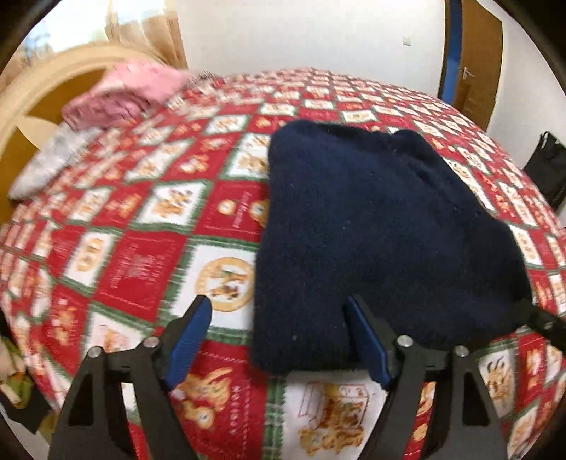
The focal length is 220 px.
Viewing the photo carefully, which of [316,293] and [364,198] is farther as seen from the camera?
[364,198]

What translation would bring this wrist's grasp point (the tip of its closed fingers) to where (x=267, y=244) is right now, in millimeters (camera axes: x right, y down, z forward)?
(-5, -33, 1)

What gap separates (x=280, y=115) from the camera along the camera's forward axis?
1.369 ft

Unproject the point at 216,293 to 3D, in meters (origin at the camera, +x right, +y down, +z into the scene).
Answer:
(-0.048, 0.042, 0.165)

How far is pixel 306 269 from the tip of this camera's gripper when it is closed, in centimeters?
2.9

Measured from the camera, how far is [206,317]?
4.12 inches

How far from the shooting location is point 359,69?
57.23 inches

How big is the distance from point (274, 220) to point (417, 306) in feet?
0.343

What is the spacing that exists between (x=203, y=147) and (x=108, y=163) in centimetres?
26.1

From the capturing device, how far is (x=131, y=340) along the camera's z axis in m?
0.137

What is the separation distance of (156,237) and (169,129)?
0.371m

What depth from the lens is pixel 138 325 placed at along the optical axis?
14.5 cm

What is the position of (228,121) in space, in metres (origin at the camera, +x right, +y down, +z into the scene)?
(-0.103, -0.256, 0.406)

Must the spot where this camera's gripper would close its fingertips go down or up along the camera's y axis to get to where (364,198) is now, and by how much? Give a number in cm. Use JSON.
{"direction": "up", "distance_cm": 6.6}

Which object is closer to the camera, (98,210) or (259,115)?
(98,210)

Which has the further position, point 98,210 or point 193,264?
point 98,210

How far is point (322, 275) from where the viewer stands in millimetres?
115

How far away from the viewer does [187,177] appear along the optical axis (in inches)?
10.75

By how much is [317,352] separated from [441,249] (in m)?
0.108

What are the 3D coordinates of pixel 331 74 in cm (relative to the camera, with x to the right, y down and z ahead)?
(31.9, -96.7, 95.0)

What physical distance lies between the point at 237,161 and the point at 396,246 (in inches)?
9.72

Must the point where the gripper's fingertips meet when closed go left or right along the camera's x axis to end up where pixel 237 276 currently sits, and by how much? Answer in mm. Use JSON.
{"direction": "left", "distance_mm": 32}

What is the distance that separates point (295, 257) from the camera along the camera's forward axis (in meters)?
0.122

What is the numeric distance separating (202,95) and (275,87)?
0.274 metres

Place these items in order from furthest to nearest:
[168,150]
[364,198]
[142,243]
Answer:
[168,150]
[142,243]
[364,198]

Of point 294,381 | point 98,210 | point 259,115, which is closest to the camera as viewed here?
point 294,381

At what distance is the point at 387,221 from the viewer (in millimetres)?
135
